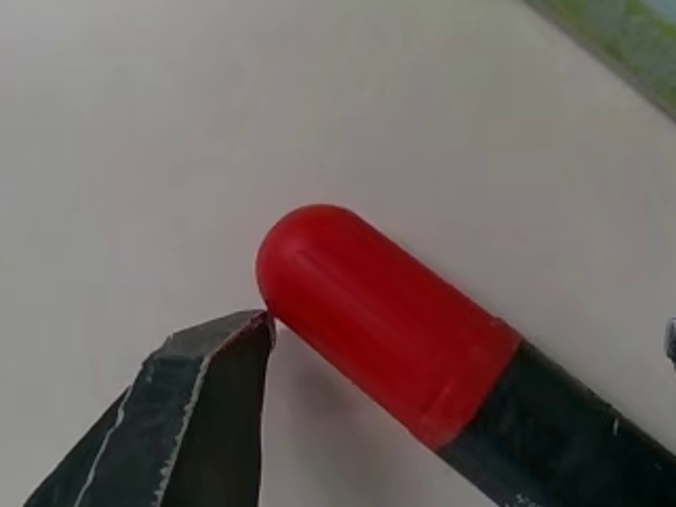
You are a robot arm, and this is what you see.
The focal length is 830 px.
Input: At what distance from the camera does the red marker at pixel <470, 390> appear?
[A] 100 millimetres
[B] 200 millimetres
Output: A
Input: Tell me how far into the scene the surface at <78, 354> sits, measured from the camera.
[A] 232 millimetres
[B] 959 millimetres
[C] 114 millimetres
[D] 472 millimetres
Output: C
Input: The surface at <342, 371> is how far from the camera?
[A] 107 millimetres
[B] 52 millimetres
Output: A
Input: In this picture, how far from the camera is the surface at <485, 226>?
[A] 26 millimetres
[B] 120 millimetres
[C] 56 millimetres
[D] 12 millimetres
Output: B
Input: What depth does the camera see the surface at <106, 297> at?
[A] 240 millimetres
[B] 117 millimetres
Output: B
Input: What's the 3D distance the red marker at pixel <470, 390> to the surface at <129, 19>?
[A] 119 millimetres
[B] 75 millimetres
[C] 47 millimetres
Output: B
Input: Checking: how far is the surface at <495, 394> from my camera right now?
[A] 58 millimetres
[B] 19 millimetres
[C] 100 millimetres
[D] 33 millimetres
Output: C
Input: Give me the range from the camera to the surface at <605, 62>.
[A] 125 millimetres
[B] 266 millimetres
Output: A
